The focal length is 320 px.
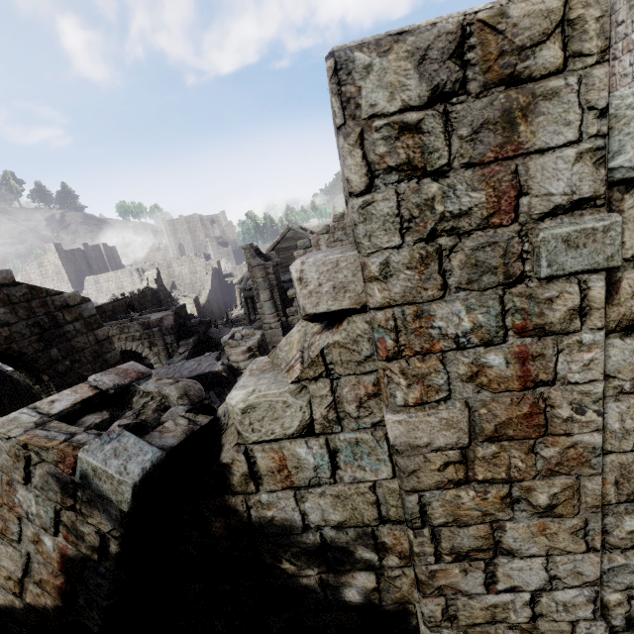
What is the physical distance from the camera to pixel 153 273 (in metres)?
26.5

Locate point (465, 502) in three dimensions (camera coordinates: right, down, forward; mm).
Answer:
(1017, 1276, 2178)

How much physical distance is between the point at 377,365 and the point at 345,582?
7.43 feet

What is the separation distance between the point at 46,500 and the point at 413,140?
3483 millimetres

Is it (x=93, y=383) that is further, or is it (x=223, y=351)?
(x=223, y=351)

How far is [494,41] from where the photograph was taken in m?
1.48

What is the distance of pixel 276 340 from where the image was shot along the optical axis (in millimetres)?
16766

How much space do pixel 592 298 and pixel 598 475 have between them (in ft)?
3.94

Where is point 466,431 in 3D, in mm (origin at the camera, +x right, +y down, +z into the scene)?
(945, 725, 2010)

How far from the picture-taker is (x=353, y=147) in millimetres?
1646

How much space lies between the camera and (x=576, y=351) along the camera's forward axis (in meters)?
1.84

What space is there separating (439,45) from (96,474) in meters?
3.21

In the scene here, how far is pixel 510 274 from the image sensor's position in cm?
176

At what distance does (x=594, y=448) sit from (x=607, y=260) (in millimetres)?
1192

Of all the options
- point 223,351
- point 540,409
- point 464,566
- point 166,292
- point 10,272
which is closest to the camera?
point 540,409

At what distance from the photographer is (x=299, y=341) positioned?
2.80m

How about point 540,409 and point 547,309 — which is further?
point 540,409

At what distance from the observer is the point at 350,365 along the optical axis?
2.34m

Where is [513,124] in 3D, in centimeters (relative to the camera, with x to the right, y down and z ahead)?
(97, -95, 157)

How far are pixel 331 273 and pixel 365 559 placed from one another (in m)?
2.56

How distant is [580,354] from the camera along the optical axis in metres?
1.85

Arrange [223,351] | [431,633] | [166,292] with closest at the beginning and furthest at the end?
[431,633], [223,351], [166,292]

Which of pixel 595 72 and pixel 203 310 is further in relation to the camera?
pixel 203 310
